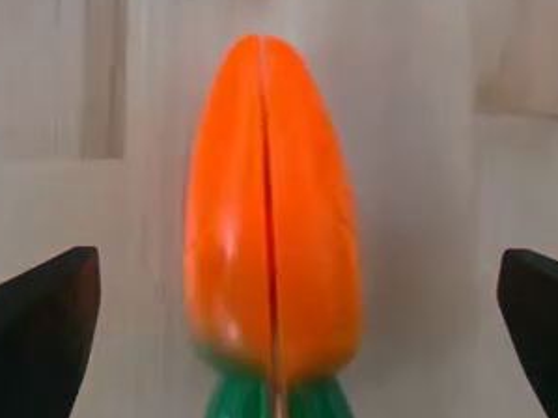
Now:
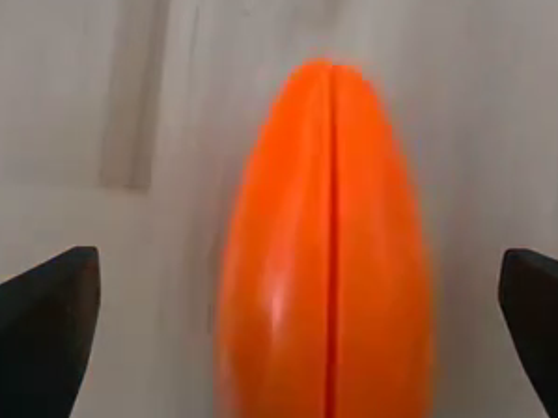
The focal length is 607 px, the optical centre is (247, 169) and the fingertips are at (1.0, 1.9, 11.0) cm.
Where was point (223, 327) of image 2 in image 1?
[189, 266]
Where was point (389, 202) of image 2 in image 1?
[315, 152]
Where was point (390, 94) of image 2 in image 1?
[316, 57]
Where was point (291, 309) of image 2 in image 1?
[239, 248]
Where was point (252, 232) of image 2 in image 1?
[206, 186]
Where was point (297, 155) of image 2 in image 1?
[238, 119]
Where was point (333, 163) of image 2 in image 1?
[265, 124]
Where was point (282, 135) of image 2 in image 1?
[225, 101]
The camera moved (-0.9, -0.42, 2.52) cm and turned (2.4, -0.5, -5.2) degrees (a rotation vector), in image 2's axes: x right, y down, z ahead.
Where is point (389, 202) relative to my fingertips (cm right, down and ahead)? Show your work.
Same point in image 1: (315, 152)
Lens distortion: small
Without the rotation = (315, 152) rotated by (-2.4, 0.5, 5.2) degrees = (320, 184)
Parallax in x = 320 − 389 = -69 px
Pixels from centre = 320 − 247 = 73 px
Depth = (focal length × move right − pixels from centre × move ahead) ÷ parallax = (607 × (-0.9) − 73 × 2.52) ÷ (-69) = (-546.3 − 183.96) ÷ (-69) = -730.26 ÷ (-69) = 10.6 cm
Right of the camera = (x − centre x) × depth ÷ focal length = (389 − 247) × 10.6 ÷ 607 = 2.5 cm
Down from the camera = (y − centre y) × depth ÷ focal length = (202 − 169) × 10.6 ÷ 607 = 0.6 cm
From the fingertips = (right, down, depth) − fingertips = (2.5, 0.6, 10.6) − (1.0, 1.9, 11.0) = (1.5, -1.3, -0.4) cm
Is that point where the fingertips would close? maybe
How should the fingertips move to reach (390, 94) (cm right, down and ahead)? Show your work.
Same point in image 1: (316, 57)
Lens distortion: small
Without the rotation = (316, 57) rotated by (-2.4, 0.5, 5.2) degrees = (330, 90)
Parallax in x = 330 − 390 = -60 px
Pixels from centre = 330 − 247 = 83 px
Depth = (focal length × move right − pixels from centre × move ahead) ÷ parallax = (607 × (-0.9) − 83 × 2.52) ÷ (-60) = (-546.3 − 209.16) ÷ (-60) = -755.46 ÷ (-60) = 12.6 cm
Right of the camera = (x − centre x) × depth ÷ focal length = (390 − 247) × 12.6 ÷ 607 = 3.0 cm
Down from the camera = (y − centre y) × depth ÷ focal length = (94 − 169) × 12.6 ÷ 607 = -1.6 cm
From the fingertips = (right, down, depth) − fingertips = (3.0, -1.6, 12.6) − (1.0, 1.9, 11.0) = (2.0, -3.5, 1.6) cm
Is that point where the fingertips would close? no
